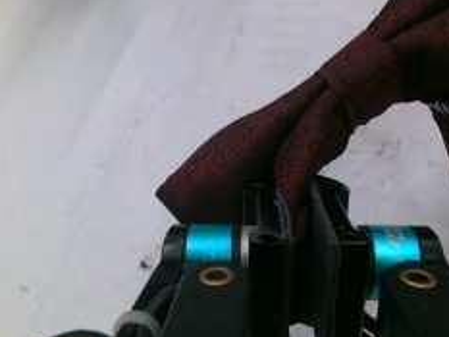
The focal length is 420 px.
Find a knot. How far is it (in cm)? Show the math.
Pixel: (359, 72)
Edges: (345, 48), (385, 109)
Size in pixels = sqrt((385 - 345)^2 + (109 - 48)^2) = 73 px
Real size: about 1.5 cm
Depth = focal length * real size / size in pixels = 420 * 1.5 / 73 = 8.6 cm
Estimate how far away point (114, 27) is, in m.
0.247
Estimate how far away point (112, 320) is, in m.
0.175
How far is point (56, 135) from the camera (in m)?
0.221
